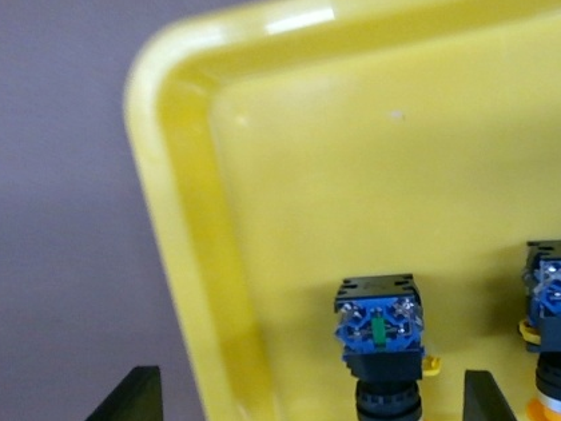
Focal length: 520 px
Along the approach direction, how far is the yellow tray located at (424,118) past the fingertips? about 67 mm
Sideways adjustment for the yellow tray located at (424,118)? right by 42 mm
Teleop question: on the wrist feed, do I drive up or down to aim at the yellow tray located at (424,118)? up
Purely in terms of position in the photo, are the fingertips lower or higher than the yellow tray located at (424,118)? lower
